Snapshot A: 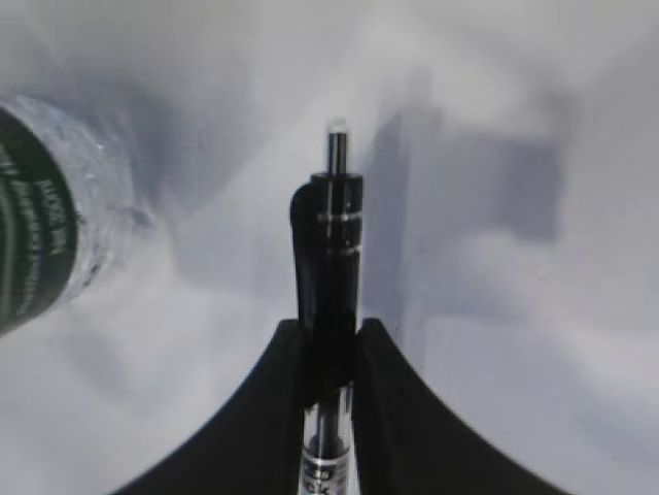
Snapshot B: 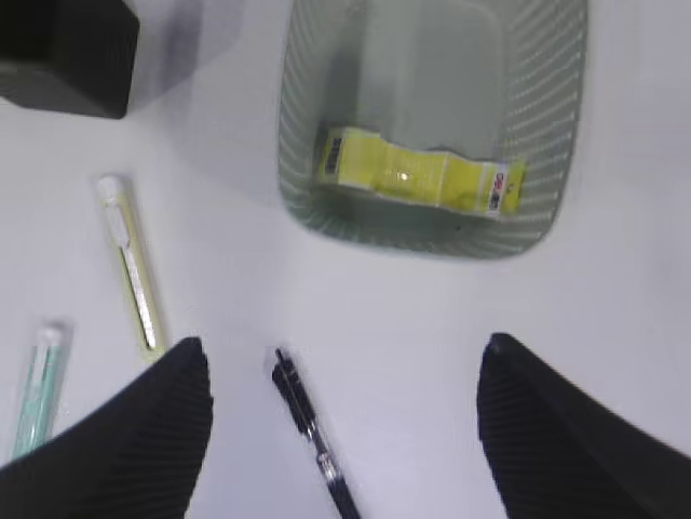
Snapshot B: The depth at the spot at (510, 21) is 361 mm.
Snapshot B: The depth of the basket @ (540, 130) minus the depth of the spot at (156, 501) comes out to 276 mm.
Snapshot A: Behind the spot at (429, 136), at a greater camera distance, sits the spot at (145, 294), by 24 mm.
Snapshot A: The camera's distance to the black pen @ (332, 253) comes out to 104 mm.
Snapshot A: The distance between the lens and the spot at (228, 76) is 138 mm.
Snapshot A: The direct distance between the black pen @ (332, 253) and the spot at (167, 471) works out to 52 mm.
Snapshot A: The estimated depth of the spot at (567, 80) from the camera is 126 mm.
